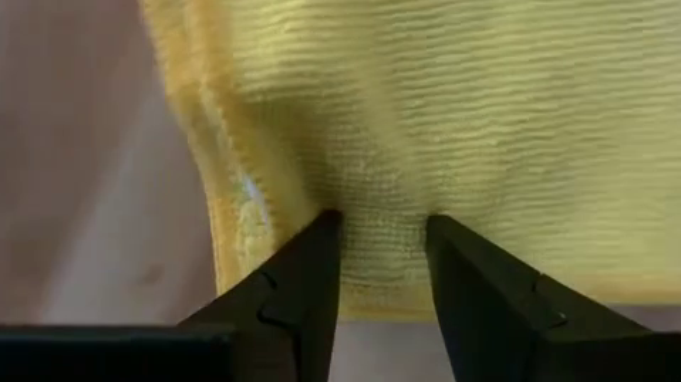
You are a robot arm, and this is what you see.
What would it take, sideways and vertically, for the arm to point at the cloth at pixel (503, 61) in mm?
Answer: Right: 23 mm and up: 41 mm.
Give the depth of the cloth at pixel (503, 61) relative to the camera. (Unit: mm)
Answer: 99 mm.
